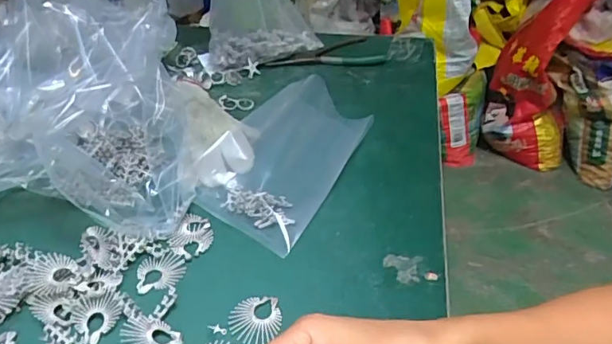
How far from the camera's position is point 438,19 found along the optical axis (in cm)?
154.6

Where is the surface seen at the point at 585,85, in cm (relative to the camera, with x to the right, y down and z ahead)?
(86.8, -26.9, 160.0)

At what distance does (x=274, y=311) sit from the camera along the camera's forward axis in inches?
15.92

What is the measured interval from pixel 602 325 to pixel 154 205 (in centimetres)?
37.4

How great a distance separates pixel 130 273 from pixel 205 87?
31.9cm

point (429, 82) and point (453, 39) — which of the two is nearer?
point (429, 82)

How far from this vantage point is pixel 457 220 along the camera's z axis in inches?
60.02

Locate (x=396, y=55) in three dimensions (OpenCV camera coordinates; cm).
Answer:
(13.6, -17.5, 76.0)

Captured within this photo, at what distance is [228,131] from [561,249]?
4.172 ft

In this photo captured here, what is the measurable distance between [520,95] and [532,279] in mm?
613

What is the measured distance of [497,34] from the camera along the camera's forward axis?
1.77 meters

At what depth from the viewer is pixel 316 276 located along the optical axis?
1.424ft

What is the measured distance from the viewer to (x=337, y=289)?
1.388 feet

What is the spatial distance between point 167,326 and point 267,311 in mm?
79

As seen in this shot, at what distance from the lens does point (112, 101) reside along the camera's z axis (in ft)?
2.06

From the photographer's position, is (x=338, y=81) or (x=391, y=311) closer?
(x=391, y=311)

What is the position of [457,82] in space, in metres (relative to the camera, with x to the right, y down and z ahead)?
(0.497, -0.295, 1.678)

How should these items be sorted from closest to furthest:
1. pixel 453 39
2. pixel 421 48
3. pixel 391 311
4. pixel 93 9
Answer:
pixel 391 311, pixel 93 9, pixel 421 48, pixel 453 39

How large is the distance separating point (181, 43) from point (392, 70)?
0.33 m

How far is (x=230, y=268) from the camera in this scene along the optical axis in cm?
44.0

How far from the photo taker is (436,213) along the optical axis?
19.62 inches

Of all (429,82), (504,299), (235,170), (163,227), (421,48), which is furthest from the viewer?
(504,299)

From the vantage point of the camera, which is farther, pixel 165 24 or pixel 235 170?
pixel 165 24
